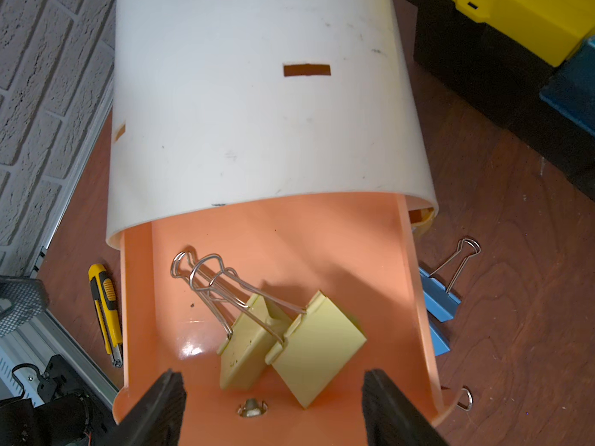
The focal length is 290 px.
tcp to the peach drawer at pixel (x=276, y=247) along the approach axis, how far
Report lengths in millimeters.
99 millimetres
